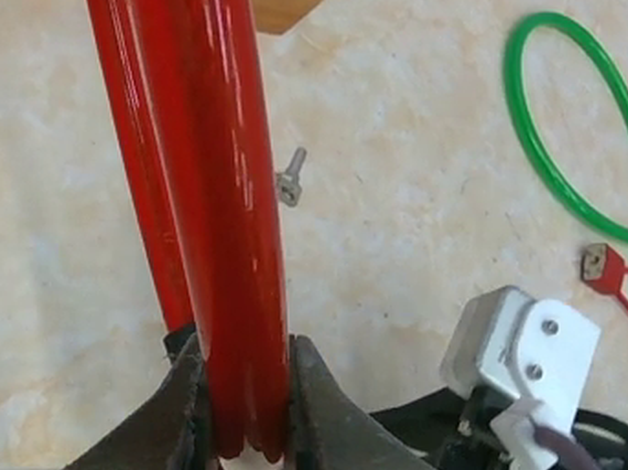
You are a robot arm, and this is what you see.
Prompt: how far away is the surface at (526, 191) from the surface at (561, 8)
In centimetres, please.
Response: 21.6

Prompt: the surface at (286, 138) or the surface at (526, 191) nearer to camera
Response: surface at (286, 138)

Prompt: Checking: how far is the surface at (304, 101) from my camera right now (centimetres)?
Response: 46.3

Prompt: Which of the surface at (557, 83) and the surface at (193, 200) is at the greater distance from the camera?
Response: surface at (557, 83)

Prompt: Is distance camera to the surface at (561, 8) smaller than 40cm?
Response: no

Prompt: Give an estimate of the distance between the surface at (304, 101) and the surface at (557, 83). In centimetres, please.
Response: 29.5

